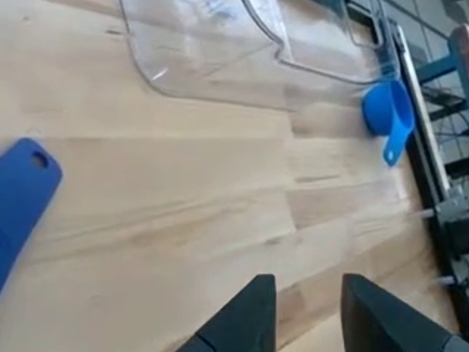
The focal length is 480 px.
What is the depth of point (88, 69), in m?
0.30
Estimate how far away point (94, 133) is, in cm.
29.4
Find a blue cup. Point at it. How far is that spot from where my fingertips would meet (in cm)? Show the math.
Where the fingertips would meet: pixel (314, 298), depth ~ 11.0 cm
Blue cup: pixel (387, 100), depth ~ 62.7 cm
Forward = object depth - fingertip depth = 62.7 - 11.0 = 51.7 cm
Right of the fingertips ~ 14.4 cm
Down from the fingertips ~ -16.9 cm
Straight-line distance = sqrt(forward**2 + right**2 + down**2) = sqrt(51.7**2 + 14.4**2 + (-16.9)**2) = 56.3 cm
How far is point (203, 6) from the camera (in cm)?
41.8
